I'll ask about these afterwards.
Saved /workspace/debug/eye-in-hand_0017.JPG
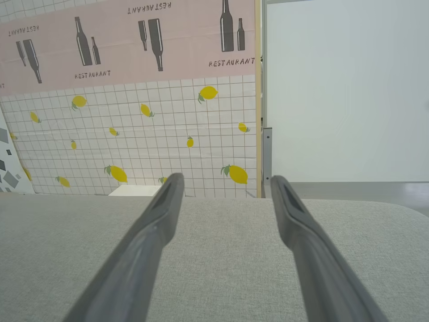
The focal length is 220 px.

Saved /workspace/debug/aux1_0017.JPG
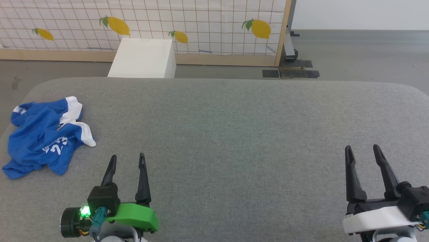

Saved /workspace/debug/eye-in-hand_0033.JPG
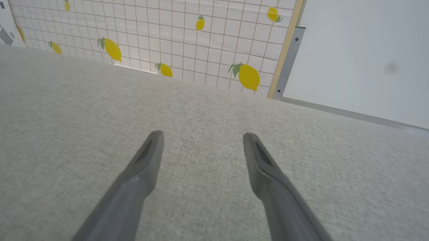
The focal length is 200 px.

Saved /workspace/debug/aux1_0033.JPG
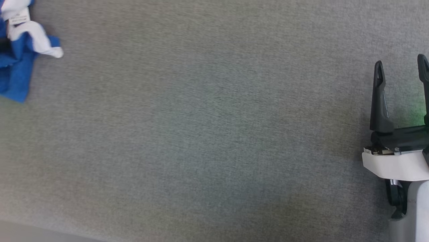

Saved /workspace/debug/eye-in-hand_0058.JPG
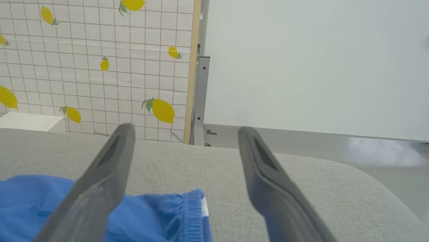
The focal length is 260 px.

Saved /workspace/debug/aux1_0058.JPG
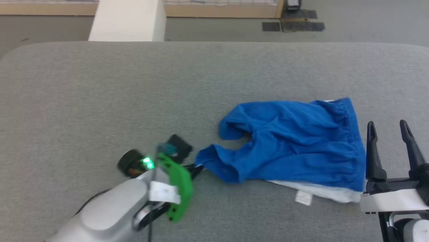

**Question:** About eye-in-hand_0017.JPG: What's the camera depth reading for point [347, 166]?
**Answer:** 102.4 centimeters

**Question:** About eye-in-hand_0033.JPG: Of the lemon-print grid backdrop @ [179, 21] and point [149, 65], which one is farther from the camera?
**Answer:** Point [149, 65]

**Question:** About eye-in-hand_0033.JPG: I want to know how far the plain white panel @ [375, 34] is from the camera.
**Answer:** 71.3 centimeters

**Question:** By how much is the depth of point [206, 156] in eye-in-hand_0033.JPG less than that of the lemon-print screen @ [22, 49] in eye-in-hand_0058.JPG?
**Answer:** 64.0 centimeters

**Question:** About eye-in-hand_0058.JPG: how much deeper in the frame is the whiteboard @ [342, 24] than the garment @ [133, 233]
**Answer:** 75.3 centimeters

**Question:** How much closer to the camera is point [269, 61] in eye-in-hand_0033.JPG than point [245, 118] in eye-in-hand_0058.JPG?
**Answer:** 41.6 centimeters

